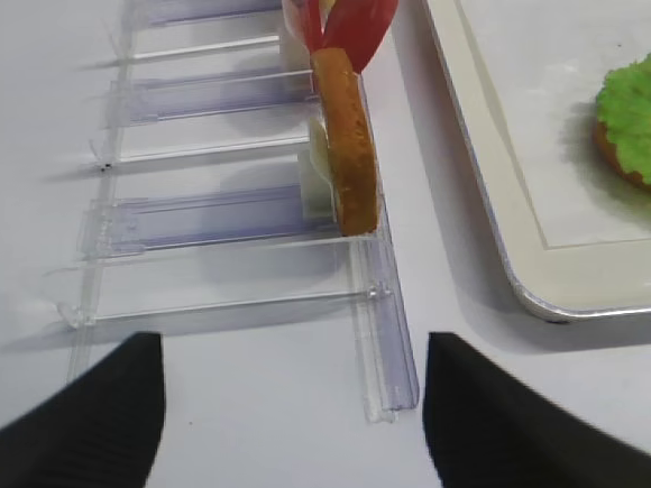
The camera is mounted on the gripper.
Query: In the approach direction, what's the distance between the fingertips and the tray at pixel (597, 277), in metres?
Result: I'd say 0.164 metres.
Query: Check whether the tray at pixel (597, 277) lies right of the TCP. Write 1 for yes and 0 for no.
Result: 1
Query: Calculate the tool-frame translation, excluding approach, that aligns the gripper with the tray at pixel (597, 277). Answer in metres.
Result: You'd move 0.163 metres to the right and 0.055 metres down.
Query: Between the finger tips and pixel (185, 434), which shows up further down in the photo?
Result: In the photo, pixel (185, 434) appears further down.
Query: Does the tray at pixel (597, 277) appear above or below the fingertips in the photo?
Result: The tray at pixel (597, 277) appears above the fingertips in the photo.
